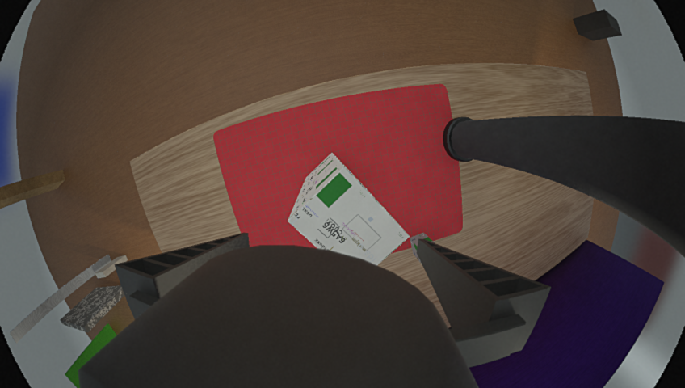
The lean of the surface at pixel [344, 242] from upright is 90°.
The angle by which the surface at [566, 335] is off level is 90°.
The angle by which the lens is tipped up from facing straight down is 14°.
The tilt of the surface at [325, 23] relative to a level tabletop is 0°.
